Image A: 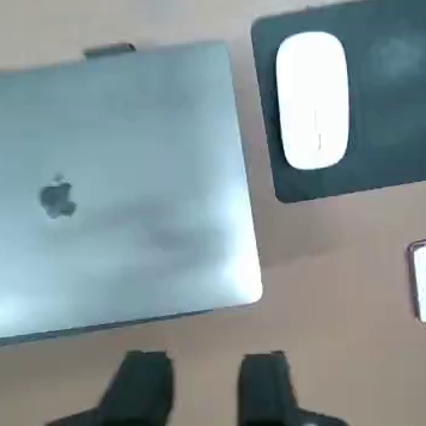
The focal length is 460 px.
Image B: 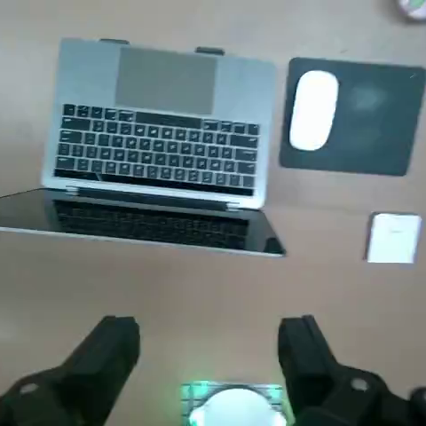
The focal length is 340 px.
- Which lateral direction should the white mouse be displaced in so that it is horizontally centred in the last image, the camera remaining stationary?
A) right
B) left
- B)
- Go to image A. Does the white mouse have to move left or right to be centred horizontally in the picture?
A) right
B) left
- B)
